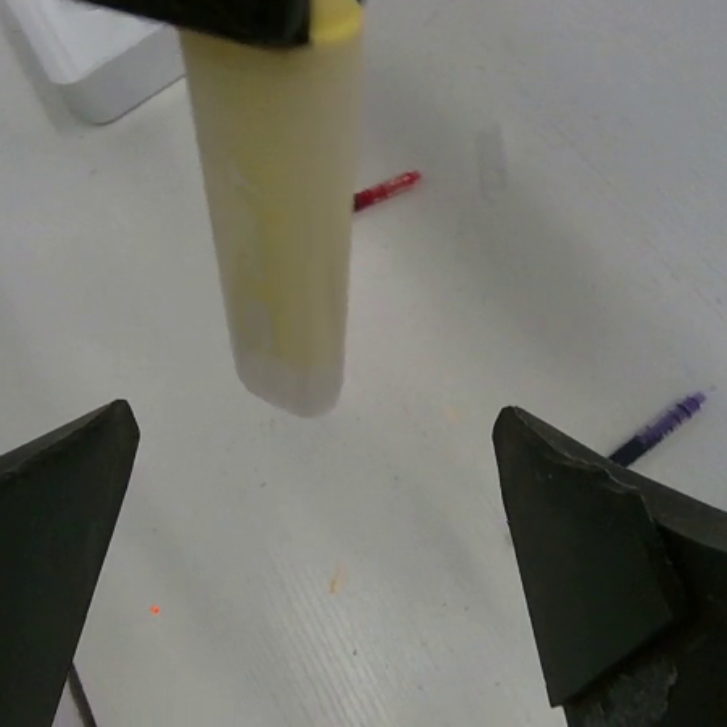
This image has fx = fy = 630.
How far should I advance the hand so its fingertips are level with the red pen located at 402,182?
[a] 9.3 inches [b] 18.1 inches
a

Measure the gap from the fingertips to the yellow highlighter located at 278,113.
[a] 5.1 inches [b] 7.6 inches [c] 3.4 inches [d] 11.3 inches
c

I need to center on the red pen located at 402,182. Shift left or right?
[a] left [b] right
b

